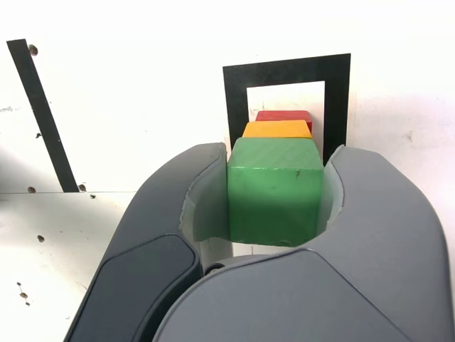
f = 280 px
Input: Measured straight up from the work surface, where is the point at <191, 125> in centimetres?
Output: 0.0 cm.
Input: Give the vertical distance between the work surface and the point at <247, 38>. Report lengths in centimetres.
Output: 0.0 cm.
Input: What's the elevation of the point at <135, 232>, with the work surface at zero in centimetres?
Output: 17.5 cm.
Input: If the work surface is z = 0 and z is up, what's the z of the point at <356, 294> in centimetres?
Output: 19.2 cm.
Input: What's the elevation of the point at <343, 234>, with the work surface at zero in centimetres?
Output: 17.7 cm.
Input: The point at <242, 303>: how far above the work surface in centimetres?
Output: 19.5 cm.
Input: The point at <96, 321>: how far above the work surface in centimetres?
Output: 19.8 cm.
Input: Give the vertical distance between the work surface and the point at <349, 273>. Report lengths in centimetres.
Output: 18.7 cm.
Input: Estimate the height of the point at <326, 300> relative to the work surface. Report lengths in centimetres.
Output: 19.3 cm.
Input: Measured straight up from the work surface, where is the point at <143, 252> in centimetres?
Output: 18.1 cm.
